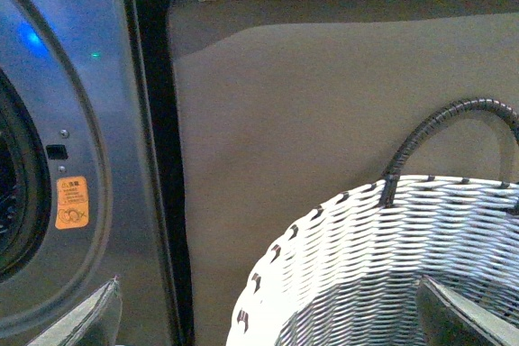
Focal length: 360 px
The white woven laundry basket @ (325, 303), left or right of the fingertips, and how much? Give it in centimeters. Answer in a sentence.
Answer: For the fingers to line up with the white woven laundry basket, the hand should shift 9.3 centimeters right.
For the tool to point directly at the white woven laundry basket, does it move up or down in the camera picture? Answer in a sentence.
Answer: To point straight at the white woven laundry basket, the robot's hand shifts in its camera picture down.
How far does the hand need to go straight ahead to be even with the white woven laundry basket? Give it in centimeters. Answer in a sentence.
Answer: Depth-wise, along the approach, the white woven laundry basket lies in front of the fingers by 20.5 centimeters.
